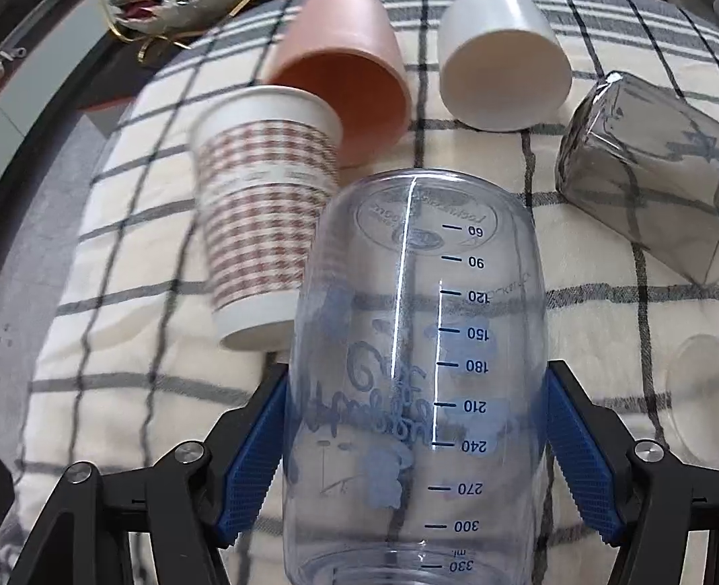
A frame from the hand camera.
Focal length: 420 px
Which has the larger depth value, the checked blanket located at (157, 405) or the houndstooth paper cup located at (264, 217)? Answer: The checked blanket.
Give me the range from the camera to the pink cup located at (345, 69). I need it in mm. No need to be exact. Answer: 165 mm.
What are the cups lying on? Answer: A checked cloth
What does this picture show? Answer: A gripper holds a clear bottle marked with a measuring scale above a checked cloth, with several cups and a shiny silvery object lying around it.
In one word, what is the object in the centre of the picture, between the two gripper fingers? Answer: Bottle
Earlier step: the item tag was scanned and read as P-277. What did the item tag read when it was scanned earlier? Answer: P-277
